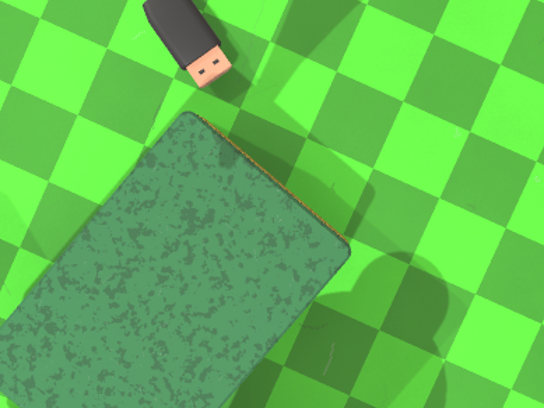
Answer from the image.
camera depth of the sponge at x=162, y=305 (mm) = 222
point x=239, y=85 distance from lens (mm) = 244
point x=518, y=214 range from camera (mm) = 238
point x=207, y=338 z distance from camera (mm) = 222
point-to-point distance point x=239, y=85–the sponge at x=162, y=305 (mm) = 84
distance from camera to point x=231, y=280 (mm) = 221
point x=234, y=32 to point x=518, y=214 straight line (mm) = 124
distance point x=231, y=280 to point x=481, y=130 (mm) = 106
